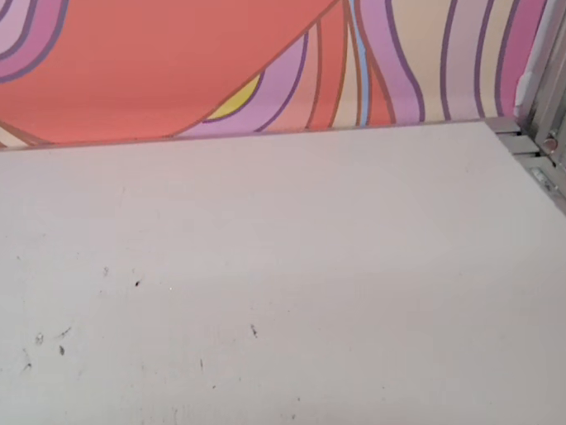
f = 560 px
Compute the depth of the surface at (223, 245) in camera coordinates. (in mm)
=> The depth of the surface at (223, 245) is 335 mm.
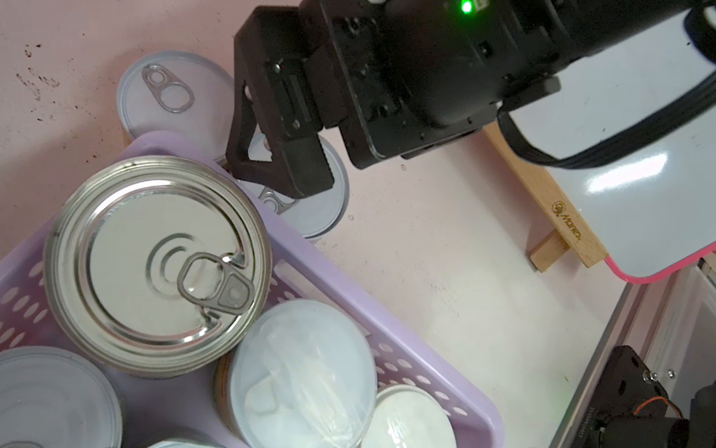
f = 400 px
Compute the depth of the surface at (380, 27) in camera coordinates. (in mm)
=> The depth of the surface at (380, 27) is 166 mm.
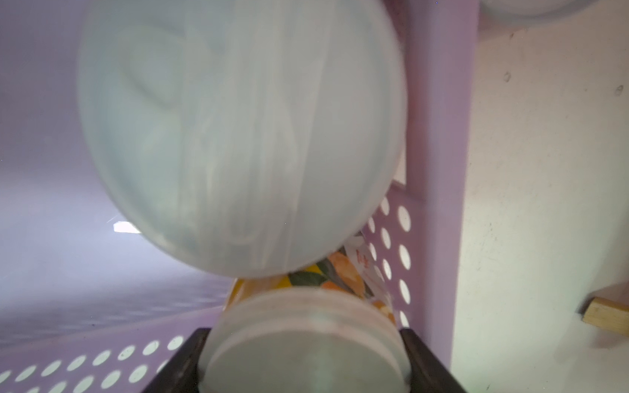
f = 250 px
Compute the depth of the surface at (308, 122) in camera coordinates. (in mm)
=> The depth of the surface at (308, 122) is 58 mm.
